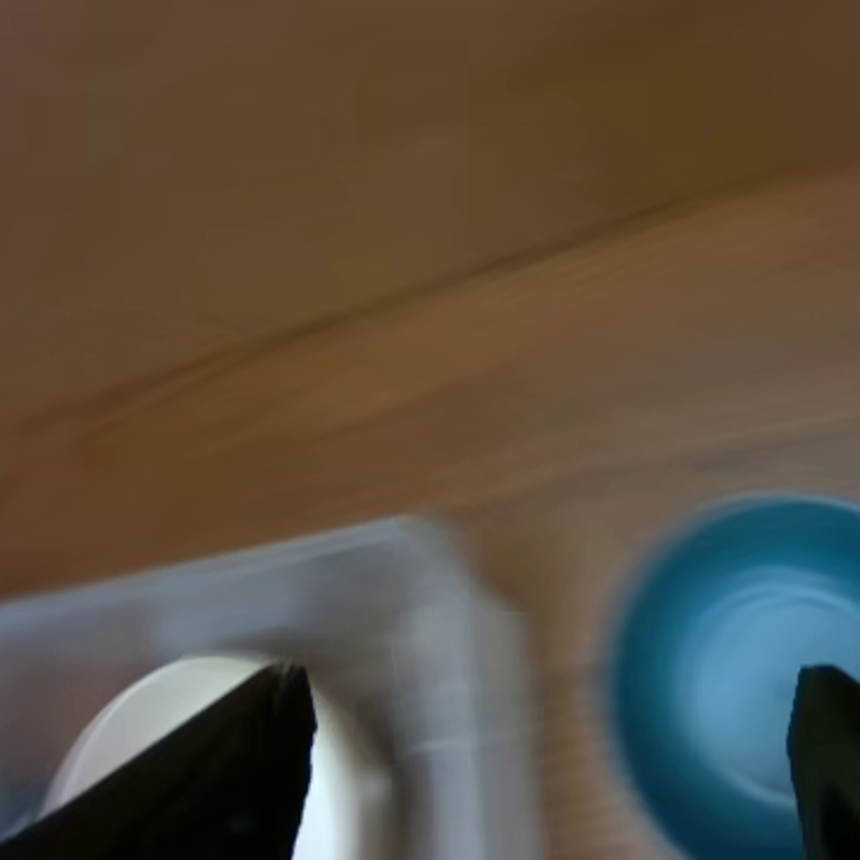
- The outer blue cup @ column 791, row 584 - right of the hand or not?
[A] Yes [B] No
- [A] Yes
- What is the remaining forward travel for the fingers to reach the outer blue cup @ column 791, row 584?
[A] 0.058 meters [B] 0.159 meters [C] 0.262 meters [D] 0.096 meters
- [C] 0.262 meters
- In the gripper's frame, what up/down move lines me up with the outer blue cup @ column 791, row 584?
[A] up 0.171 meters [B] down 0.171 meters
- [B] down 0.171 meters
